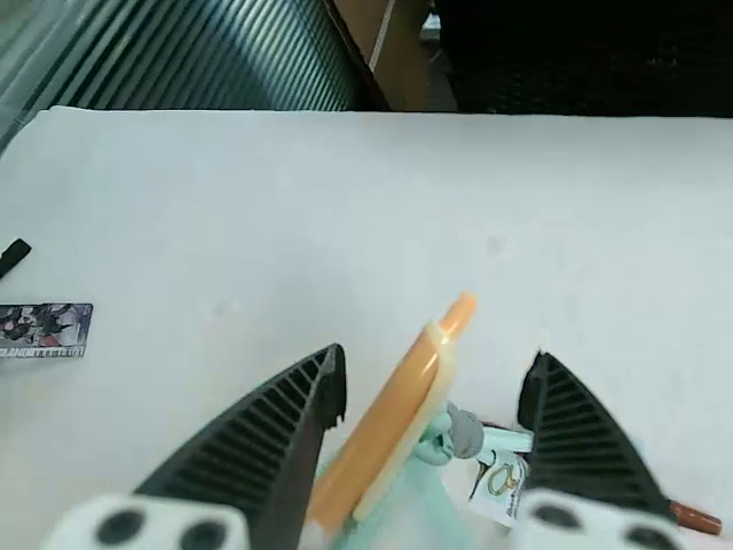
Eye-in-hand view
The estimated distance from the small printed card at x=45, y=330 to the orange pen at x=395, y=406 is 421 mm.
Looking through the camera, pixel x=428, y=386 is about 134 mm away.
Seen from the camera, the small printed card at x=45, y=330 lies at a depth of 442 mm.
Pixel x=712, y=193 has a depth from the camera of 346 mm.
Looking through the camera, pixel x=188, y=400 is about 393 mm away.
